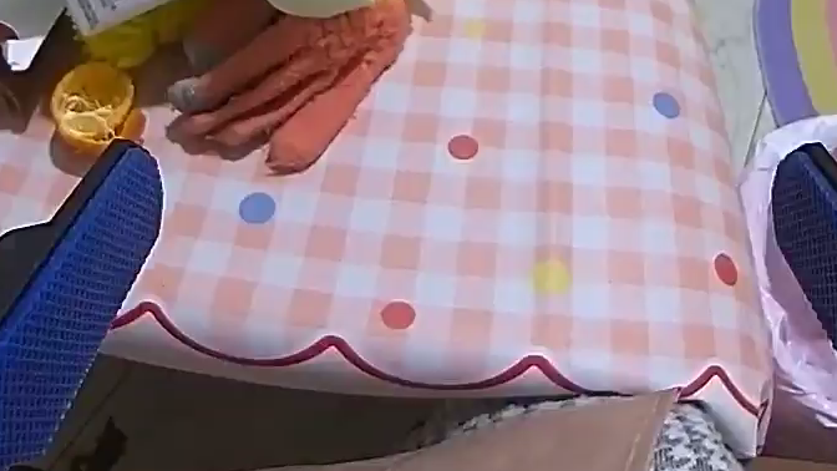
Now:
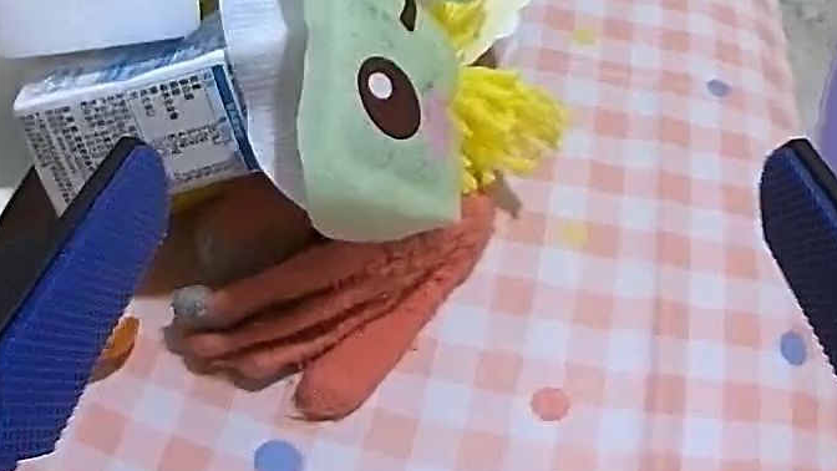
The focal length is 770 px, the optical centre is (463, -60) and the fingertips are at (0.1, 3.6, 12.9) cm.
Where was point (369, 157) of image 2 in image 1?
out of view
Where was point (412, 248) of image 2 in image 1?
[342, 26]
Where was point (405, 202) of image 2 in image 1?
out of view
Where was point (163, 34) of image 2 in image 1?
out of view
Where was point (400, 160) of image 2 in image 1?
out of view
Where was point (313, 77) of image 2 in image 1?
out of view
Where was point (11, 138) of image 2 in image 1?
out of view
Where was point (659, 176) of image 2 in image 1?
out of view
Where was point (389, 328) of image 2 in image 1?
[333, 100]
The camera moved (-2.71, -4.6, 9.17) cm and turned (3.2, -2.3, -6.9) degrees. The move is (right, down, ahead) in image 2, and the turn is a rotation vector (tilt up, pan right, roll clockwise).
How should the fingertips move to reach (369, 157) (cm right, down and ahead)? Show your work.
Match in image 1: out of view, so can't triangulate
Estimated depth ~ 19.2 cm
Right of the camera ~ -2.4 cm
Down from the camera ~ 5.6 cm
Offset = (right, down, depth) - fingertips = (-2.4, 5.6, 19.2) - (0.1, 3.6, 12.9) = (-2.5, 2.0, 6.3) cm
Between the fingers? no
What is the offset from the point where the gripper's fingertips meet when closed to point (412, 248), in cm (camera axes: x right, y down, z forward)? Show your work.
Match in image 1: (342, 26)
Lens distortion: too large to triangulate
Estimated depth ~ 21.8 cm
Right of the camera ~ -1.5 cm
Down from the camera ~ 9.3 cm
Offset = (right, down, depth) - fingertips = (-1.5, 9.3, 21.8) - (0.1, 3.6, 12.9) = (-1.6, 5.7, 8.9) cm
Between the fingers? no
